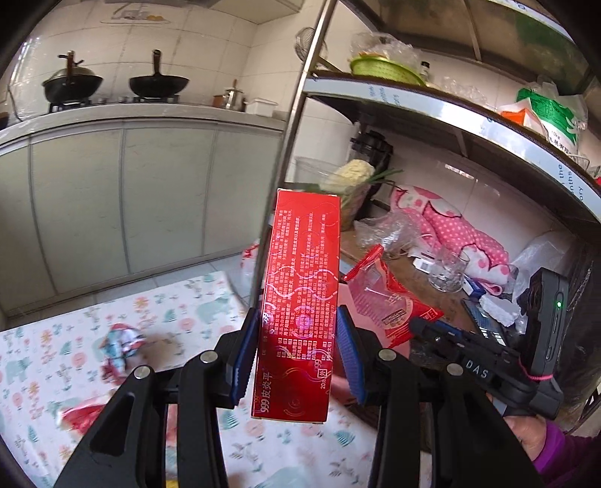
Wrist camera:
camera to the red medicine carton at (301,300) distance pls
12.0 cm
What depth would a depth sensor at the camera report for the spot at (290,258)?
12.8 cm
What distance separates the spot at (267,359) from the camera?
10.9 cm
distance from camera to the spot at (207,368)?
7.0 cm
Distance of the spot at (234,410) from the lens?
20.3 cm
How far off is the spot at (457,280) from whoever took this picture?
40.7 cm
